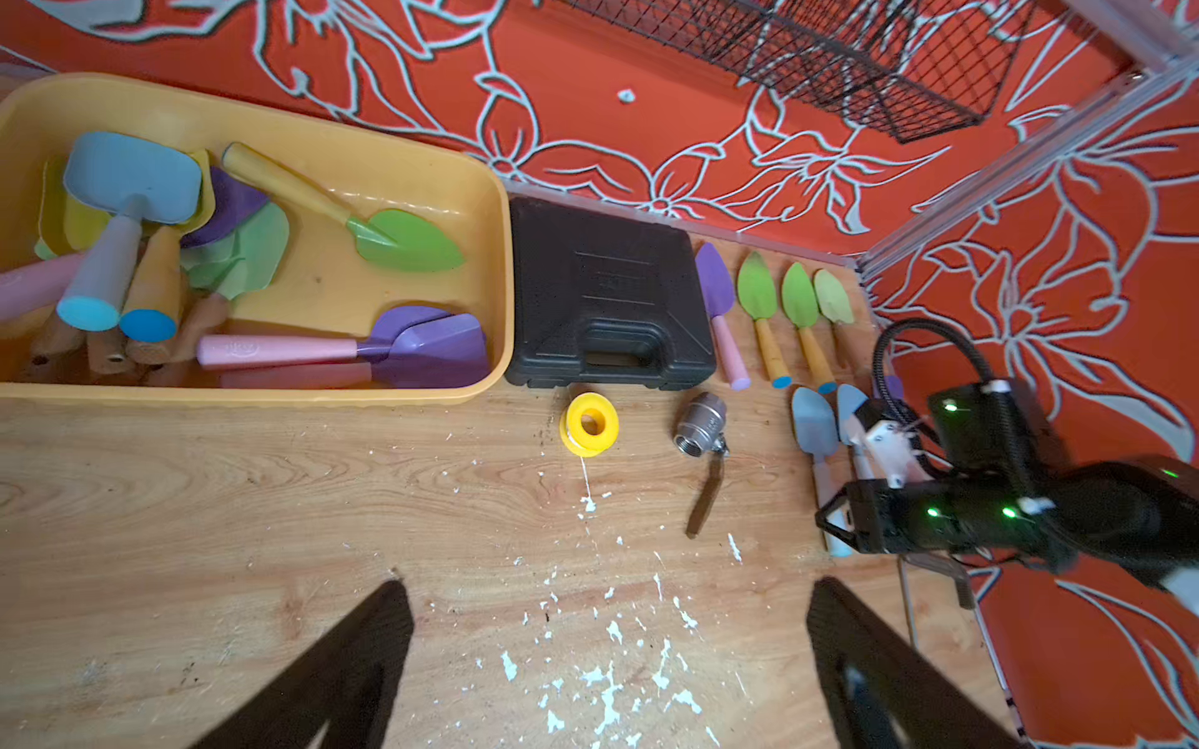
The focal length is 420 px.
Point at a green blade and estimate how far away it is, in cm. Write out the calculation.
Position in the image: (755, 284)
Edge pixels: (750, 254), (760, 318)
Span in the image = sqrt((760 - 750)**2 + (318 - 254)**2) = 65 px
True span ~ 9.9 cm
Distance = focal length * true span / span in the image = 420 * 9.9 / 65 = 64.0 cm
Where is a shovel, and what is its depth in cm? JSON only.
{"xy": [397, 240], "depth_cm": 43.5}
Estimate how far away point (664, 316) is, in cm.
46.3
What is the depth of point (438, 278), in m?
0.440
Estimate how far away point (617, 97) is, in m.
0.480
